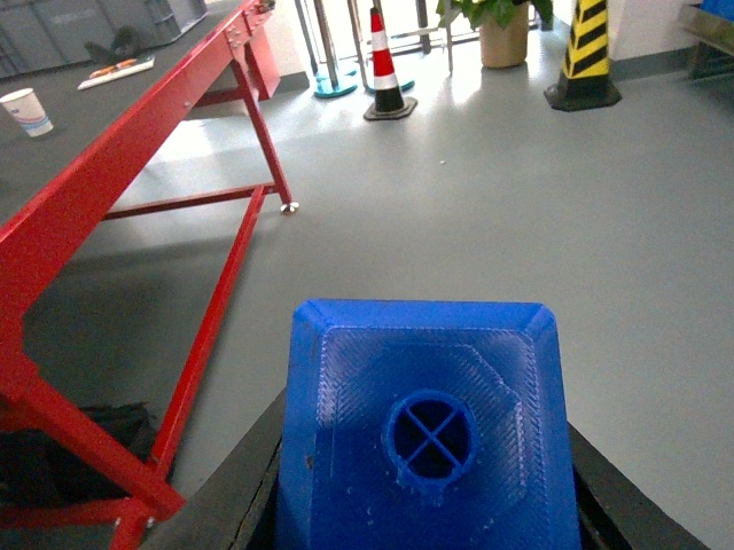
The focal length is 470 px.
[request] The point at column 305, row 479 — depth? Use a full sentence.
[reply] Looking through the camera, the point at column 305, row 479 is about 6.5 cm away.
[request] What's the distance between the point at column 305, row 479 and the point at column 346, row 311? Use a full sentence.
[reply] As the crow flies, the point at column 305, row 479 to the point at column 346, row 311 is 2.5 cm.
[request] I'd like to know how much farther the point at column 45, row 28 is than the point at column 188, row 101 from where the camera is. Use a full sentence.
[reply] The point at column 45, row 28 sits deeper in the scene than the point at column 188, row 101, by 21.1 cm.
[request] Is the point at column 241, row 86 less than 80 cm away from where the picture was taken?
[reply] No.
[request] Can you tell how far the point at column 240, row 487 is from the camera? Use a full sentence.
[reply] The camera sees the point at column 240, row 487 at a depth of 6.7 cm.
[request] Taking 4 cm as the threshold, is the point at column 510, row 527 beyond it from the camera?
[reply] Yes.
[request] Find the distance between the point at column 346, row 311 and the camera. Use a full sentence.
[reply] The distance from the camera to the point at column 346, row 311 is 7.2 cm.
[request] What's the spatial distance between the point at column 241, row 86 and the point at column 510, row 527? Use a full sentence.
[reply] Measured in 3D, the distance from the point at column 241, row 86 to the point at column 510, row 527 is 193.0 cm.
